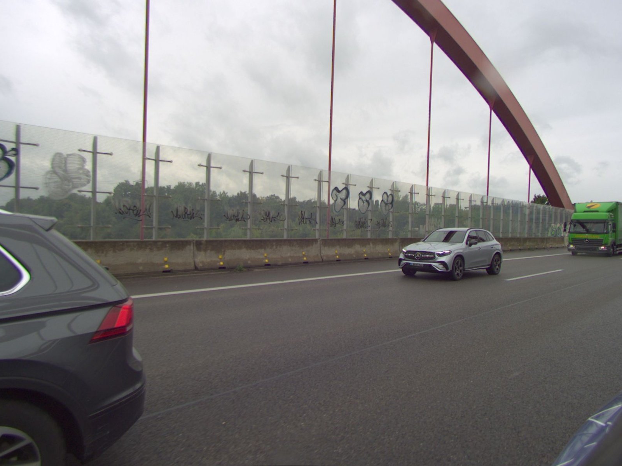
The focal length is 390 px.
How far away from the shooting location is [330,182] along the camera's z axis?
18606 millimetres

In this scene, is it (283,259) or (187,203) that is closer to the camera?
(187,203)

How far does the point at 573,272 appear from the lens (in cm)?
1463

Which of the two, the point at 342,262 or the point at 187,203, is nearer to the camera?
the point at 187,203

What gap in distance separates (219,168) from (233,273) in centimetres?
429

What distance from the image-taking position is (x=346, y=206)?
65.4 ft

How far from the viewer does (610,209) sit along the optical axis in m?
27.2

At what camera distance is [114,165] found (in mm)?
12023

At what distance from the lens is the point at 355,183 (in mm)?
20020

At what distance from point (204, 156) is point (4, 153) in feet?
20.0

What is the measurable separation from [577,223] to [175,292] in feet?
97.6

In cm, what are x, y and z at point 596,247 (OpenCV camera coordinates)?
(1916, 97, 2703)

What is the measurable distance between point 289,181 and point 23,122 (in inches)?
387

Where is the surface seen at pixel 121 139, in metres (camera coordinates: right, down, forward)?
(-6.07, -2.88, 12.00)

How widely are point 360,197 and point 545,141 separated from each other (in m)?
31.1

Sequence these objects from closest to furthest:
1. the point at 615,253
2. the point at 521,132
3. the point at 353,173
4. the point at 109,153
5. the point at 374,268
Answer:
the point at 109,153
the point at 374,268
the point at 353,173
the point at 615,253
the point at 521,132

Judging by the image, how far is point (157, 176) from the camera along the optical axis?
1315cm

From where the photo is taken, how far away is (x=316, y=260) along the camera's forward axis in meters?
16.6

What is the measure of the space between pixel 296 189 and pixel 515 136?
31.1 metres

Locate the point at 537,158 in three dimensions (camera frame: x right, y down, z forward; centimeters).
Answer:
(2361, -756, 4162)

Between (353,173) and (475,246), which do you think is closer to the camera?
(475,246)

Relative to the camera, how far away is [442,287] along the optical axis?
10371 mm

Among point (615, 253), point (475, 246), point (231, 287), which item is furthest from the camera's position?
point (615, 253)
